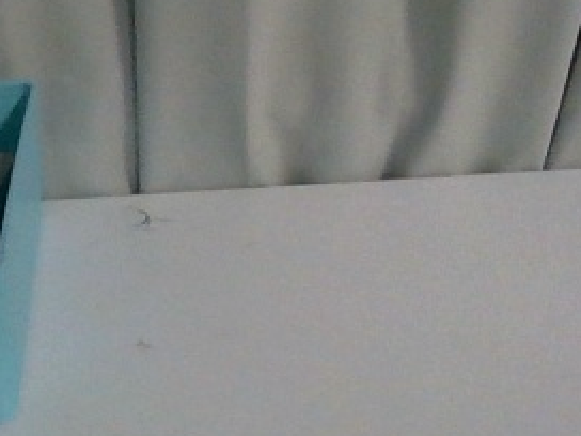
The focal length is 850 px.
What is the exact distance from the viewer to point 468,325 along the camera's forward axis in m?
0.54

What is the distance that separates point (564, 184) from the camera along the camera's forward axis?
69.3 centimetres

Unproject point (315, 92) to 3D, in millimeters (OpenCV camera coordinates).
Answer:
(17, -93, 638)

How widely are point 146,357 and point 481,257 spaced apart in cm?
24.5

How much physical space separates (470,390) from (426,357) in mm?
34

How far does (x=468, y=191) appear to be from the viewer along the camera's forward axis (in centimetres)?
67.7

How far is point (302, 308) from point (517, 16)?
0.26m

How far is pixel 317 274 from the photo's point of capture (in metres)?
0.58

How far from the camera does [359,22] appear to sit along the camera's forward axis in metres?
0.60

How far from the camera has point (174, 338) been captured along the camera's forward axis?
0.52 m

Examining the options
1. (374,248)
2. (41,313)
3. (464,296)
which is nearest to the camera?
(41,313)

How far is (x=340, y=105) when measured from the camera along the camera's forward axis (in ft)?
2.10

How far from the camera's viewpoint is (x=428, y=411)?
1.566 feet

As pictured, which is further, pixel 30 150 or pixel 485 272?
pixel 485 272

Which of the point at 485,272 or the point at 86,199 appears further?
the point at 86,199

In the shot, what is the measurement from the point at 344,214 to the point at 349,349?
15.0cm

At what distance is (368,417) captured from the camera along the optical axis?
0.47 m

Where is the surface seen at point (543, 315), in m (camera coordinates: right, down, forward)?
(0.156, 0.060, 0.554)

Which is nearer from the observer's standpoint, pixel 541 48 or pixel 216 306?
pixel 216 306

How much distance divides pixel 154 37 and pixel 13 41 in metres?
0.10

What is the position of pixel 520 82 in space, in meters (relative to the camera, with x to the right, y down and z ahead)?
(0.168, -0.101, 0.651)

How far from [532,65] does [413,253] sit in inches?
6.56

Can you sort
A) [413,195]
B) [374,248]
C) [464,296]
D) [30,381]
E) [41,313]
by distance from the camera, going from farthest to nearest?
[413,195] → [374,248] → [464,296] → [41,313] → [30,381]
